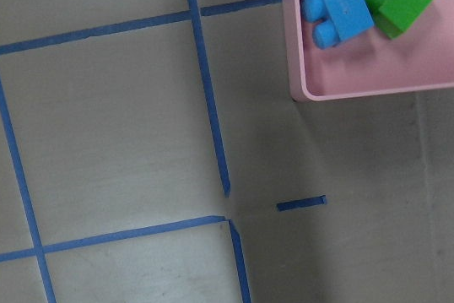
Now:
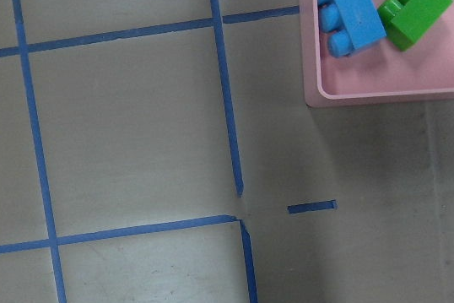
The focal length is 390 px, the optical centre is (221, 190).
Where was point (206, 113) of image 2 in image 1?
[188, 112]
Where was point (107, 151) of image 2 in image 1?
[88, 156]
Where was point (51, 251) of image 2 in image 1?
[37, 260]
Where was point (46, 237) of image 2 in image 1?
[31, 246]
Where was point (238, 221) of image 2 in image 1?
[227, 221]
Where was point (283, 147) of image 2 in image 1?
[270, 144]
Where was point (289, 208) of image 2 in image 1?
[278, 205]
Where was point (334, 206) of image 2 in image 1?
[324, 201]
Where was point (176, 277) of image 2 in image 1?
[167, 279]
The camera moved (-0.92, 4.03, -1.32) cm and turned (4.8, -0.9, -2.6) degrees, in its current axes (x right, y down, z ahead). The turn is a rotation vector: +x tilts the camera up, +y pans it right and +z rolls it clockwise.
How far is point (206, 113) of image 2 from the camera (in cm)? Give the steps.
Match in image 1: (188, 112)
Lens distortion: small
Corrected for the turn = (188, 112) rotated by (-4.8, 0.9, 2.6) degrees = (197, 144)
Parallax in y = 144 − 113 = 31 px
Pixels from centre = 144 − 190 = -46 px
Depth = (focal length × move down − pixels from centre × move ahead) ÷ parallax = (390 × 4.03 − (-46) × (-1.32)) ÷ 31 = (1571.7 − 60.72) ÷ 31 = 1510.98 ÷ 31 = 48.7 cm
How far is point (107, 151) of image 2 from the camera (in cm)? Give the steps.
Match in image 1: (88, 156)
Lens distortion: small
Corrected for the turn = (88, 156) rotated by (-4.8, 0.9, 2.6) degrees = (96, 183)
Parallax in y = 183 − 151 = 32 px
Pixels from centre = 183 − 190 = -7 px
Depth = (focal length × move down − pixels from centre × move ahead) ÷ parallax = (390 × 4.03 − (-7) × (-1.32)) ÷ 32 = (1571.7 − 9.24) ÷ 32 = 1562.46 ÷ 32 = 48.8 cm
